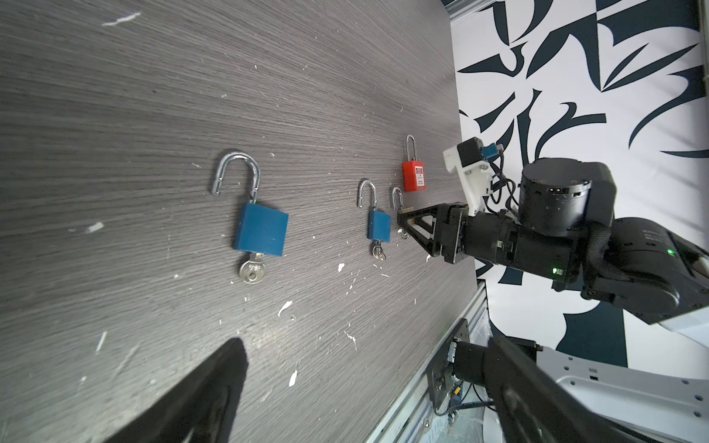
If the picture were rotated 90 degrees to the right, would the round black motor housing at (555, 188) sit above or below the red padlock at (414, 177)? Below
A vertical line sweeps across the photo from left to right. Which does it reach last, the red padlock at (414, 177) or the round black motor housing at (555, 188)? The round black motor housing
